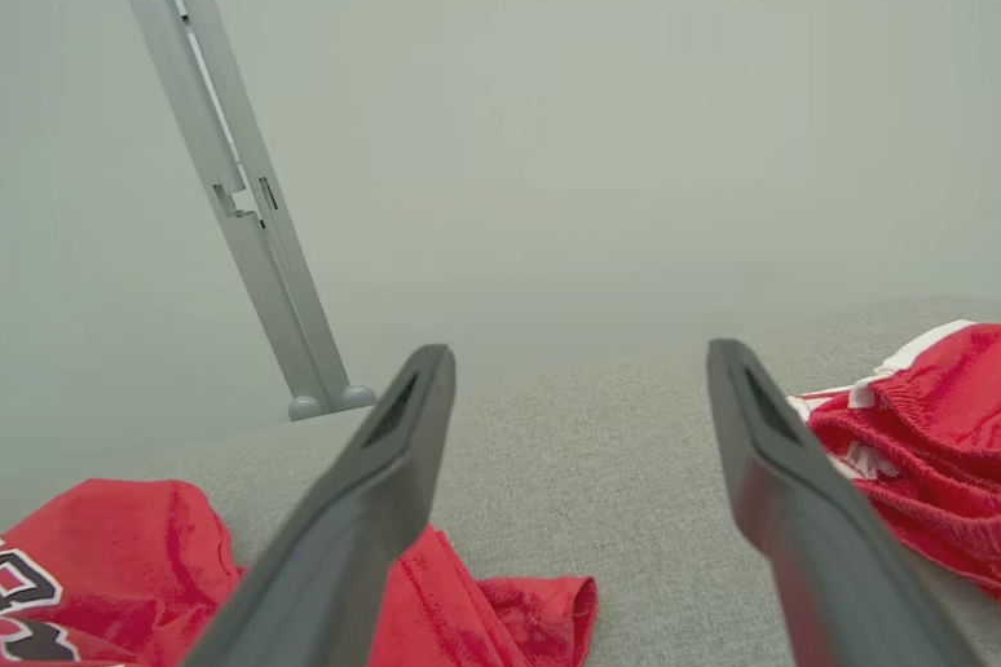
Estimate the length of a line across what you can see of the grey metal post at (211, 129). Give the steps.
True size: about 7.6 cm
Edges: (185, 140), (253, 114)
Size in the image = sqrt((253 - 185)^2 + (140 - 114)^2) = 73 px
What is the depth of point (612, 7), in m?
0.639
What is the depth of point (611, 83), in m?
0.665
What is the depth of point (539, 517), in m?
0.312
